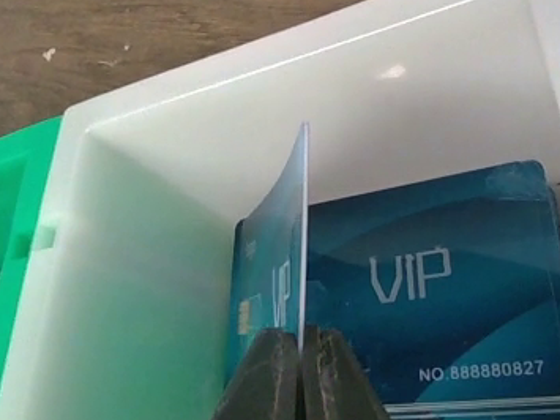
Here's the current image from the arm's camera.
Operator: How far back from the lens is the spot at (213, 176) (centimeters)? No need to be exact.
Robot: 16 centimeters
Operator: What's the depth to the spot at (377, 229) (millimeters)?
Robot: 162 millimeters
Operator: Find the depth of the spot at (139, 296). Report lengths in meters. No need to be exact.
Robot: 0.15 meters
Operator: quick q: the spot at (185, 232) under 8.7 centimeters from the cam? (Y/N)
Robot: N
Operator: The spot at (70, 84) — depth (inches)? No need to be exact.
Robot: 12 inches
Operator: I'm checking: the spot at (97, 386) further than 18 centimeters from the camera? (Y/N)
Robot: N
